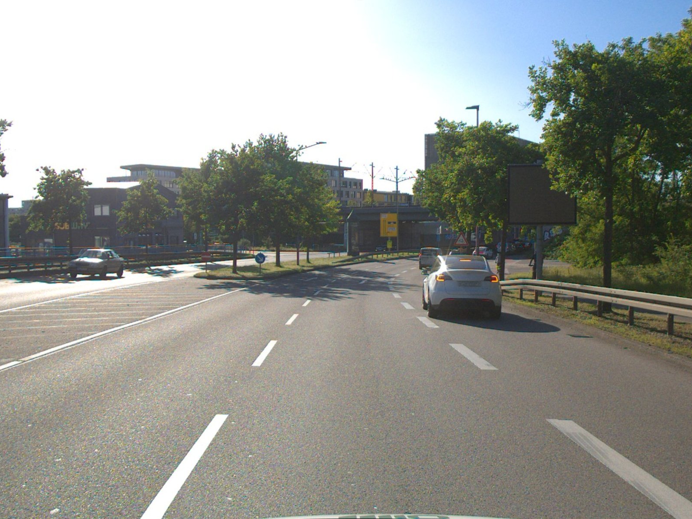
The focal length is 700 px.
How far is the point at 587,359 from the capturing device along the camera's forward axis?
11.1 meters

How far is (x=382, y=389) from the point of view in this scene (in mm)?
8304

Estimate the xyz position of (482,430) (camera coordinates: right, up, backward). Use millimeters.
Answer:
(1253, -1502, -6424)

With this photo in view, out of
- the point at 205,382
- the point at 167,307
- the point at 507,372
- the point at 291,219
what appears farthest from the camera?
the point at 291,219

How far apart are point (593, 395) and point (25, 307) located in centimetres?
1579

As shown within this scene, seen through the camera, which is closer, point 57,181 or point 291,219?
point 57,181

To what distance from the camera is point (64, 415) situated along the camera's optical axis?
6.74 metres

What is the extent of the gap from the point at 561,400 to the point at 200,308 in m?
13.9

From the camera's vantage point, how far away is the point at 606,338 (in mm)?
13992

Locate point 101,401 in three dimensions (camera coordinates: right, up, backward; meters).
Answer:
(-2.60, -1.43, -7.46)

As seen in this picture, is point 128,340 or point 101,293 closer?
point 128,340

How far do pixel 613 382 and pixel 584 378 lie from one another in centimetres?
43

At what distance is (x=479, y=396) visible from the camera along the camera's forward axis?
26.1ft

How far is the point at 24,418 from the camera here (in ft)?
21.5

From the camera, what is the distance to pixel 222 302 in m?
22.6

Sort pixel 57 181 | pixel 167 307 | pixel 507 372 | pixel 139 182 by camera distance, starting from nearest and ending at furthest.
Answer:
pixel 507 372 → pixel 167 307 → pixel 57 181 → pixel 139 182

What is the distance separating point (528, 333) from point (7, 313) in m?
12.3

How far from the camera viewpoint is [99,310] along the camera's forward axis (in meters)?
18.6

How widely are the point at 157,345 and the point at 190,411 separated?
16.8 ft

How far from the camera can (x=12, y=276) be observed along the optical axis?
109 feet

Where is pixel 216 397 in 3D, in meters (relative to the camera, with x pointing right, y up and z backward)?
(-1.43, -1.45, -7.71)

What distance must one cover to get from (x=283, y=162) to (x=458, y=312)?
1413 inches

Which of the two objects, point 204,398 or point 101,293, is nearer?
point 204,398
